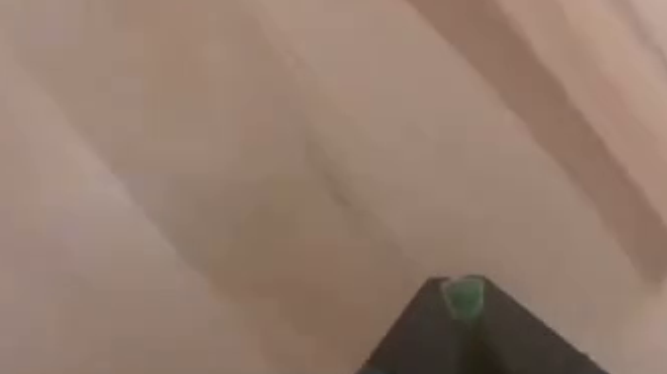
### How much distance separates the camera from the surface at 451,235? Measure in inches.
6.3 in

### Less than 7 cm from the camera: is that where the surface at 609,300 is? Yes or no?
No

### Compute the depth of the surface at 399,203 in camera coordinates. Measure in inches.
6.2 in

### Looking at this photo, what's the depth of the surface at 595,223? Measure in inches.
6.4 in

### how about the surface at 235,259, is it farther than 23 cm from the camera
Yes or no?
No

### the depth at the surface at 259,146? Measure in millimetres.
157 mm

